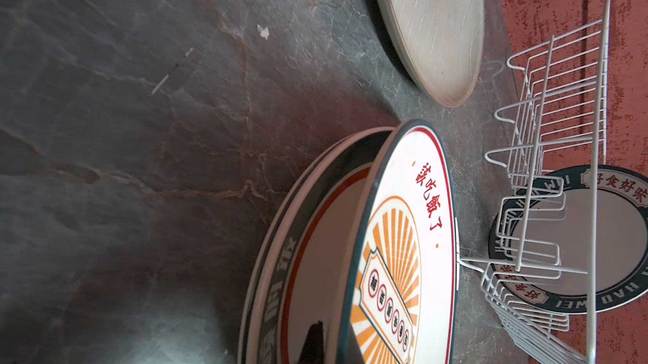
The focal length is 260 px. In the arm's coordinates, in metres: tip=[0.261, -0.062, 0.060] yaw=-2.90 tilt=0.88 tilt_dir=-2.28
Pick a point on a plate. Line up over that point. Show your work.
Plate: pixel (639, 229)
Where the gripper would land: (259, 295)
Error right in the picture ≈ 0.343 m
Error up in the picture ≈ 0.009 m
Picture right, in the arm's axes = (cos(yaw), sin(yaw)) = (cos(-2.90), sin(-2.90)) = (-0.971, -0.239)
Picture up, in the arm's axes = (-sin(yaw), cos(yaw)) = (0.239, -0.971)
Move = error right × picture right + error up × picture up = 0.343 × (-0.971, -0.239) + 0.009 × (0.239, -0.971) = (-0.331, -0.091) m
New position = tip + move = (0.261, -0.062) + (-0.331, -0.091) = (-0.070, -0.153) m
Distance to move = √((-0.331)² + (-0.091)²) = 0.343 m
Lined up before the move (within 0.02 m)? 0.343 ≥ 0.02, so no
